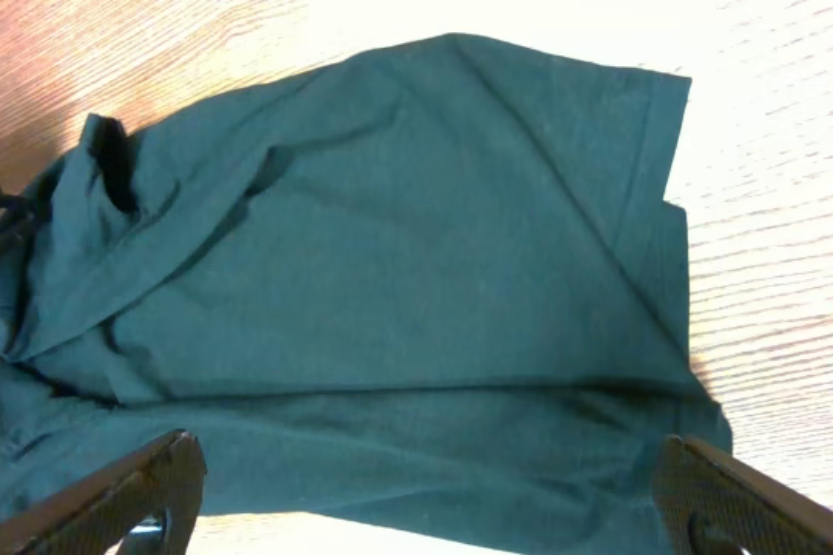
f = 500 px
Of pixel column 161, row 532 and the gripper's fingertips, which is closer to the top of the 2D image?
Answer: the gripper's fingertips
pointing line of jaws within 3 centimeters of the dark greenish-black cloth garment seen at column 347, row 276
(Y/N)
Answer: N
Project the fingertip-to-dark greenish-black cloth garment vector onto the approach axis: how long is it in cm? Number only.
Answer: 22.9
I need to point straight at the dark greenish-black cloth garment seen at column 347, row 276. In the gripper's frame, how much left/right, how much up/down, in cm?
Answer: 5.4 to the left and 6.7 down
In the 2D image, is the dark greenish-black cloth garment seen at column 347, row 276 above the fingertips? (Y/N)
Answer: Y
